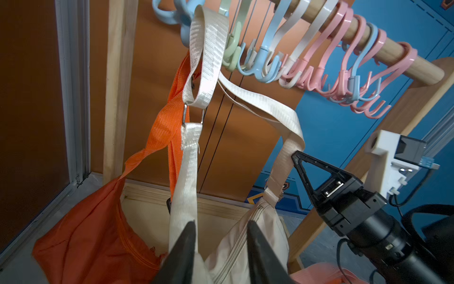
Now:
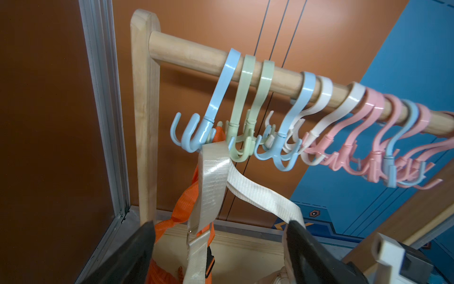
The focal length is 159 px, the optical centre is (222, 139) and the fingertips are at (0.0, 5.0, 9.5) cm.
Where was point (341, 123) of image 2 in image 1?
[315, 43]
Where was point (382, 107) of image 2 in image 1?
[350, 20]
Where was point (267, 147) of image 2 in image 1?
[250, 65]
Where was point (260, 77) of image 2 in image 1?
out of view
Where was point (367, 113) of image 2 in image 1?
[337, 24]
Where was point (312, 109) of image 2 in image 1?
[293, 15]
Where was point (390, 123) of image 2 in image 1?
[355, 40]
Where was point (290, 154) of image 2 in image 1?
[269, 74]
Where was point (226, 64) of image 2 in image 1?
out of view
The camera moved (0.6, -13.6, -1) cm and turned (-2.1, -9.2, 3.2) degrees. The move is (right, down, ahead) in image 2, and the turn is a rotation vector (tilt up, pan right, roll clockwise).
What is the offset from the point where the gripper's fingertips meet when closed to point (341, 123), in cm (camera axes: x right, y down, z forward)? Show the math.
In image 1: (315, 43)
Lens distortion: small
With the camera's turn undone = (315, 43) rotated by (2.1, 9.2, -3.2) degrees = (349, 16)
Shift in y = 16 - 123 = -107 px
Pixels from centre = 16 - 139 = -123 px
Depth = (focal length * move down - pixels from centre * move ahead) / shift = (159 * (-13.6) - (-123) * (-1)) / (-107) = (-2162.4 - 123) / (-107) = -2285.4 / (-107) = 21.4 cm
Right of the camera ≈ 16.1 cm
Down from the camera ≈ -2.0 cm
Offset = (right, down, depth) - fingertips = (16.1, -2.0, 21.4) - (0.0, 5.0, 9.5) = (16.1, -7.0, 11.9) cm
Between the fingers? no
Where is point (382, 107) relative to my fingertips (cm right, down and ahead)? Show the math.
In image 1: (350, 20)
Lens distortion: small
With the camera's turn undone = (350, 20) rotated by (2.1, 9.2, -3.2) degrees = (395, -19)
Shift in y = -19 - 107 = -126 px
Pixels from centre = -19 - 139 = -158 px
Depth = (focal length * move down - pixels from centre * move ahead) / shift = (159 * (-13.6) - (-158) * (-1)) / (-126) = (-2162.4 - 158) / (-126) = -2320.4 / (-126) = 18.4 cm
Right of the camera ≈ 18.7 cm
Down from the camera ≈ -3.5 cm
Offset = (right, down, depth) - fingertips = (18.7, -3.5, 18.4) - (0.0, 5.0, 9.5) = (18.7, -8.5, 8.9) cm
Between the fingers? no
